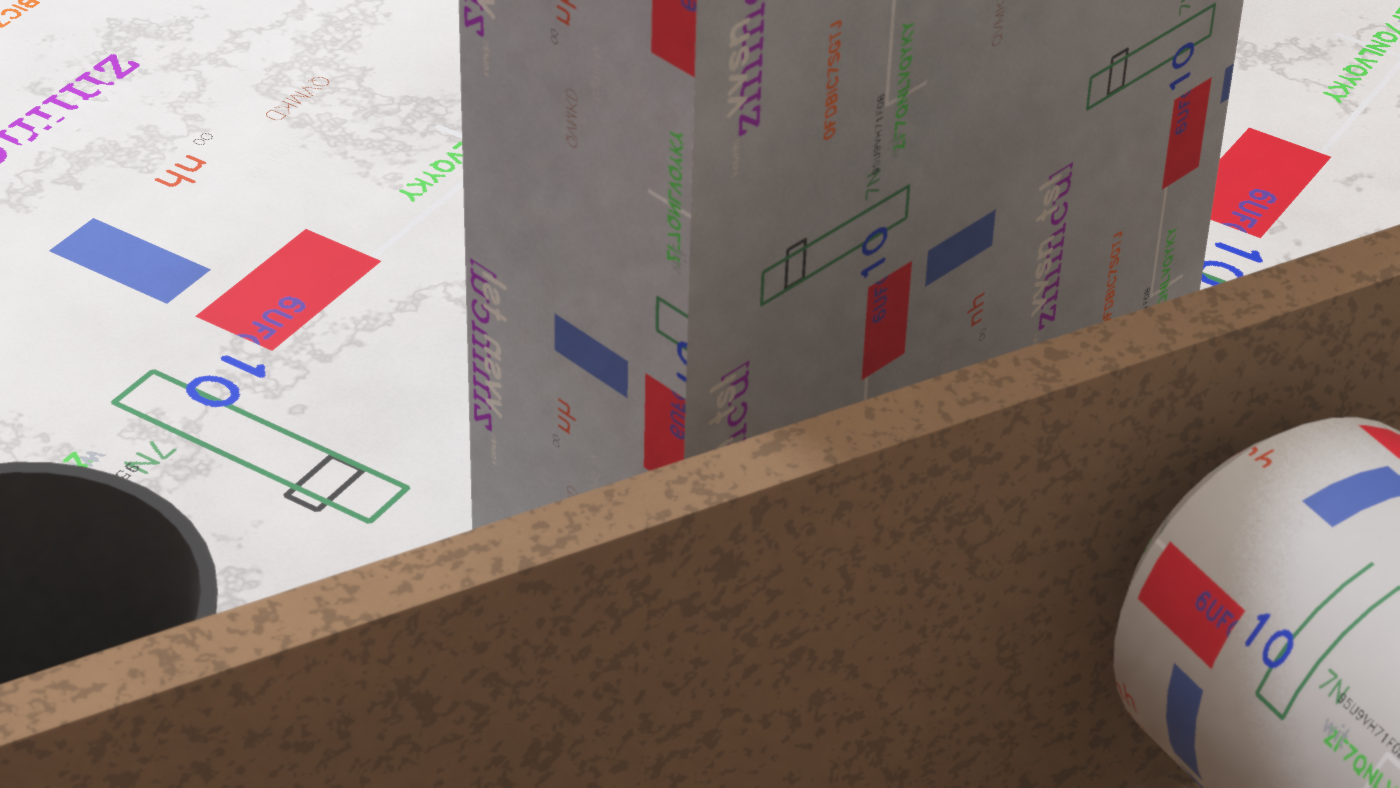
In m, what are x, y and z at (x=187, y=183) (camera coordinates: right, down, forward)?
(-0.131, -0.054, 0.841)

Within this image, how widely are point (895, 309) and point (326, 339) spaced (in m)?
0.175

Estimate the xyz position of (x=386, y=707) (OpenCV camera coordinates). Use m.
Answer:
(-0.053, 0.053, 0.557)

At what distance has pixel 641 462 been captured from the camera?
656 mm

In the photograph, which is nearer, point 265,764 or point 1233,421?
point 265,764

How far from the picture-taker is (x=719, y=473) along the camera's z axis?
22.59 inches

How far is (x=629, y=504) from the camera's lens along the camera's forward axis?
567mm

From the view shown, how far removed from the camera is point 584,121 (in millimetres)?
618

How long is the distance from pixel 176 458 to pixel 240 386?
2.9 centimetres

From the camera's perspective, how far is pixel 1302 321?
61.7 centimetres

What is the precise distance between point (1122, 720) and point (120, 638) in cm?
20.0

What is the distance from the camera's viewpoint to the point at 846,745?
0.625 metres

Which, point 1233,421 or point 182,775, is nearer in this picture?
point 182,775

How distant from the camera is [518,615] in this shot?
0.559 meters

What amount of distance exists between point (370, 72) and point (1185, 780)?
1.053ft

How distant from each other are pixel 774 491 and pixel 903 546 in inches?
1.45

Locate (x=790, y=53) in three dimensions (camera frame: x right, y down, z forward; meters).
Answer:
(0.017, -0.062, 0.606)

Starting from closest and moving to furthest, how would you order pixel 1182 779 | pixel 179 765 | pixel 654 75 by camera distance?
pixel 179 765 → pixel 654 75 → pixel 1182 779

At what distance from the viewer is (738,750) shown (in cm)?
61.0

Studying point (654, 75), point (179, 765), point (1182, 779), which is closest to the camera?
point (179, 765)

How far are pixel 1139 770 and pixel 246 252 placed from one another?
27.2cm

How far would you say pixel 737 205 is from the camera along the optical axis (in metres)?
0.616
